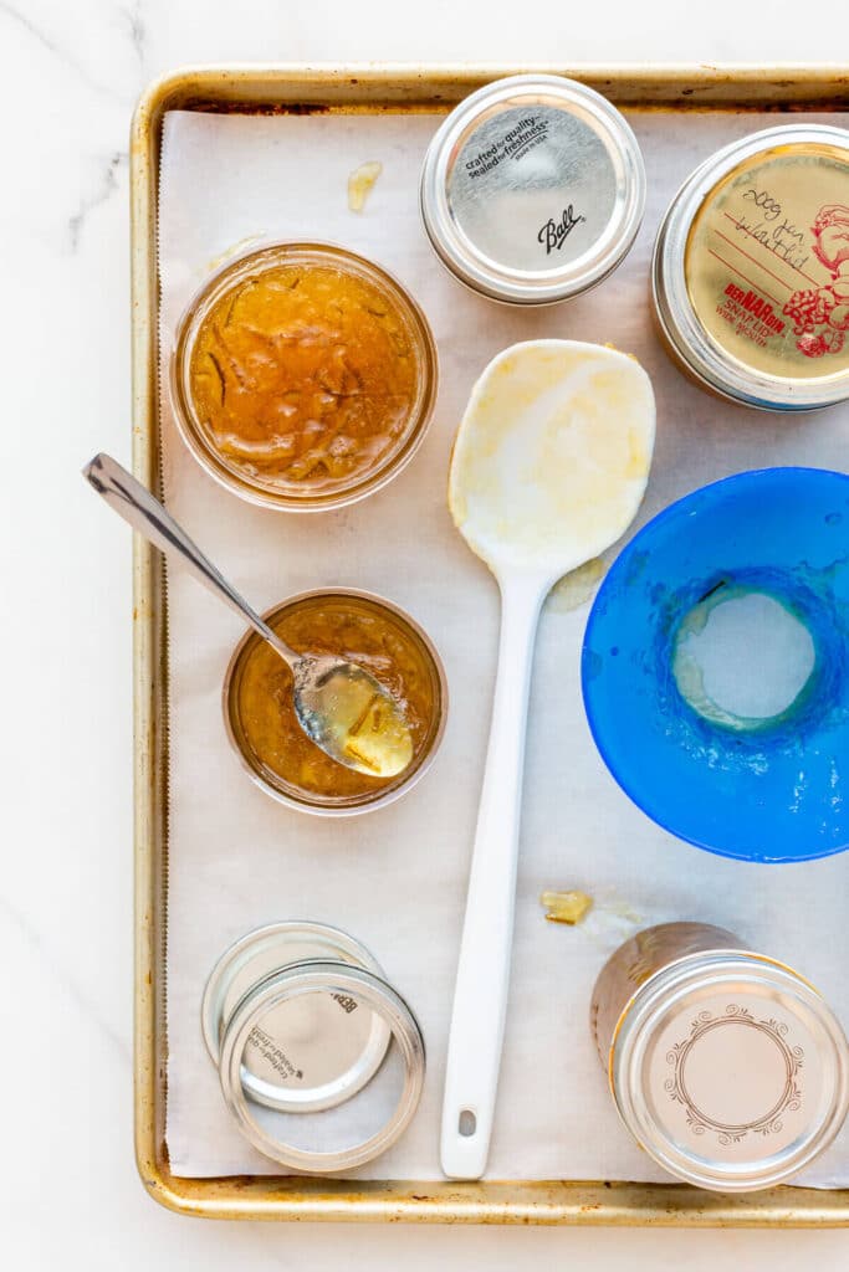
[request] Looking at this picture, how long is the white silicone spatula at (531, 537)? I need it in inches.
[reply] 10.8 inches
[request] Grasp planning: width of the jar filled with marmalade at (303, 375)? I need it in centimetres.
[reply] 8.5 centimetres
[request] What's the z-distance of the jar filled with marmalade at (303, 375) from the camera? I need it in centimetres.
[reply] 57.5 centimetres
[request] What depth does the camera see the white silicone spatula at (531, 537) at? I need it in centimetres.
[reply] 59.0 centimetres
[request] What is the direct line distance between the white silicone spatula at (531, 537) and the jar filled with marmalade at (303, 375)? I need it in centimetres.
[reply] 9.2 centimetres
